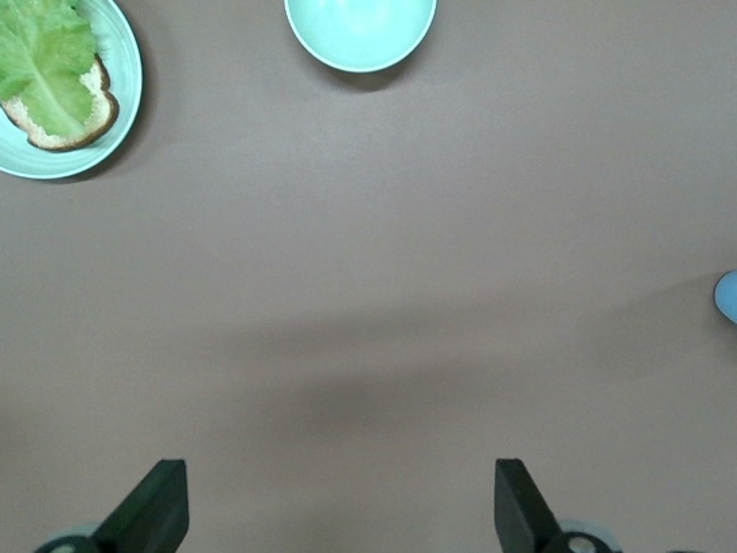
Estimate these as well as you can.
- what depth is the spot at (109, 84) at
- 49.8 cm
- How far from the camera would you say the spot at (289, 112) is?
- 50.7 cm
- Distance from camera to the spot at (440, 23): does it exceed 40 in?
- no
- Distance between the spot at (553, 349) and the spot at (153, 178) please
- 44.5 cm
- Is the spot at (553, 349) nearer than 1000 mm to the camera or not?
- yes
